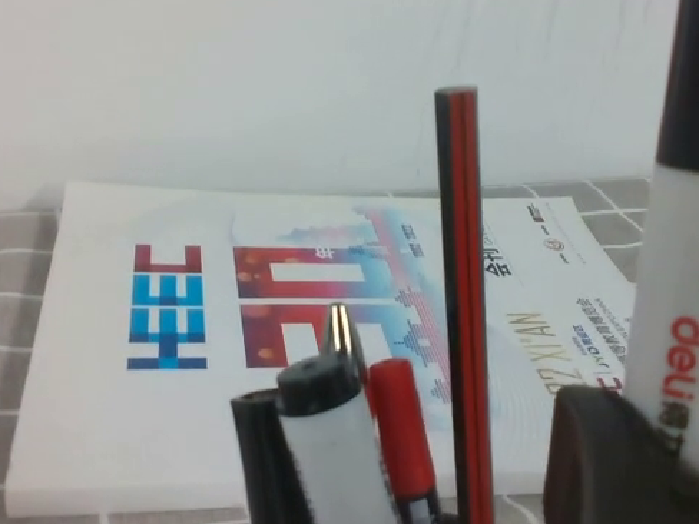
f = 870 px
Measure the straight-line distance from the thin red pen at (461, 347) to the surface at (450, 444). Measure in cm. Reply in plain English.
The distance of the thin red pen at (461, 347) from the surface at (450, 444) is about 19.6 cm.
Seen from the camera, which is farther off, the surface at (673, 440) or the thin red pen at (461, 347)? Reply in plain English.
Between the surface at (673, 440) and the thin red pen at (461, 347), the one lying at greater depth is the thin red pen at (461, 347).
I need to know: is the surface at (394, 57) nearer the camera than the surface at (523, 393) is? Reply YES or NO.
NO.
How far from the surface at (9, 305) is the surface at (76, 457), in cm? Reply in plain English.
The distance from the surface at (76, 457) to the surface at (9, 305) is 12.2 cm.
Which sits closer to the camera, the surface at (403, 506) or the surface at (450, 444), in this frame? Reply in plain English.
Comparing how far the surface at (403, 506) and the surface at (450, 444) are from the camera, the nearer is the surface at (403, 506).
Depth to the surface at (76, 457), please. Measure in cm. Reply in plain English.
The depth of the surface at (76, 457) is 31.6 cm.
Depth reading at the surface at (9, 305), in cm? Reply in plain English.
The range from the camera to the surface at (9, 305) is 40.9 cm.
